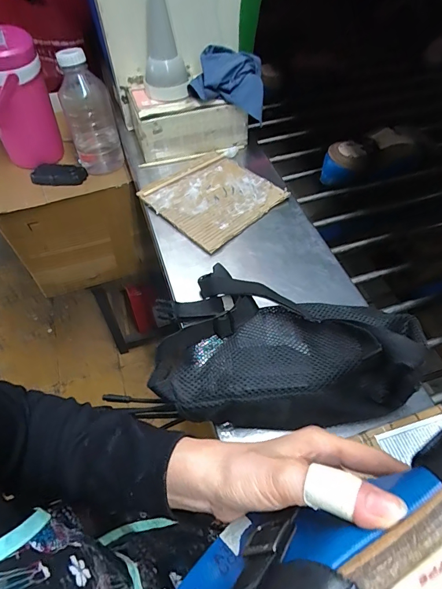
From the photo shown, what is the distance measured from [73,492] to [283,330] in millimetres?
235

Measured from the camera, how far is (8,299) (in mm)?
1489

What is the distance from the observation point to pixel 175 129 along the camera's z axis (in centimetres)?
65.0

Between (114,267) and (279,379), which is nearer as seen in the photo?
(279,379)

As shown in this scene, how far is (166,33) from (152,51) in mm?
40

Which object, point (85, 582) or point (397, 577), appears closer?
point (397, 577)

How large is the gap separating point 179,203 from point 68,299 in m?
1.000

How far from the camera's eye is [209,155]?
689 millimetres

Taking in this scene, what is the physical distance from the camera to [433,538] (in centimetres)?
17.1

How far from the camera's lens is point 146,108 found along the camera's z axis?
0.636 metres

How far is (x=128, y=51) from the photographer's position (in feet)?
2.465

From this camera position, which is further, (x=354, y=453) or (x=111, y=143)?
(x=111, y=143)

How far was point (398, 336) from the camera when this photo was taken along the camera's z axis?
348 mm

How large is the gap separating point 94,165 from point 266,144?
0.374 meters

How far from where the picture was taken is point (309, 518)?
22.1cm

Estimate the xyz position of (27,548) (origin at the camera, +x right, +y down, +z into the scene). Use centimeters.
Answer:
(-9.5, 12.4, 18.5)

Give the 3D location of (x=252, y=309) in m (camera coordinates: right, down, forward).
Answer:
(0.035, 0.016, 0.417)

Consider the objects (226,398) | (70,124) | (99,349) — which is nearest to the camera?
(226,398)

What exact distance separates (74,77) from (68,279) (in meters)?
0.454

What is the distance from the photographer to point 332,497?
0.189m

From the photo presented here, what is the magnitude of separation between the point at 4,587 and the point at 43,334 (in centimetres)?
141.7

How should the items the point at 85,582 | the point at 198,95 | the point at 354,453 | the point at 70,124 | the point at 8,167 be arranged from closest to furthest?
the point at 85,582, the point at 354,453, the point at 198,95, the point at 70,124, the point at 8,167

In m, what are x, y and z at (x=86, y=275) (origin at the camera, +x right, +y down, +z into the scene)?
(-0.339, -0.049, 0.957)
